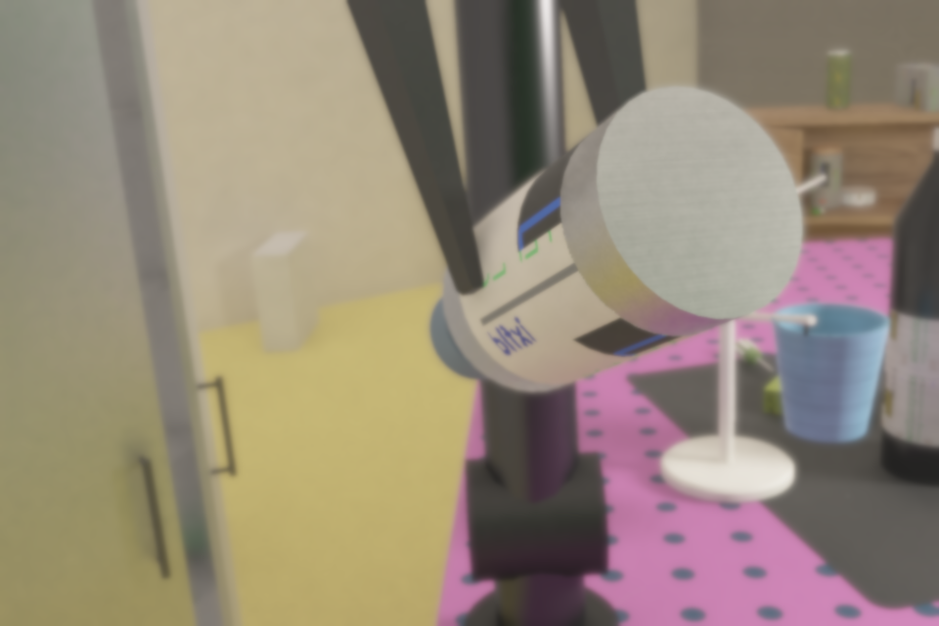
<question>Which sits closer to the camera, the cup at (829, 369) or the screwdriver at (750, 353), in this frame?
[A] the cup
[B] the screwdriver</question>
<answer>A</answer>
<question>Which of point (152, 452) and the bottle at (626, 245) is the camera farther from?
[A] the bottle at (626, 245)
[B] point (152, 452)</question>
<answer>B</answer>
<question>Determine whether point (845, 397) or point (675, 293) is closer to the camera.
[A] point (675, 293)
[B] point (845, 397)</question>
<answer>A</answer>
<question>Estimate the distance between the camera and point (772, 291).
[A] 0.40 m
[B] 0.21 m</question>
<answer>B</answer>
<question>In this image, is point (549, 510) over 1 m away from the camera?
[A] No
[B] Yes</question>
<answer>A</answer>
<question>how far away is point (660, 466) from the camera in this shot
[A] 2.18 m
[B] 0.45 m
[C] 4.79 m
[D] 0.99 m</question>
<answer>D</answer>
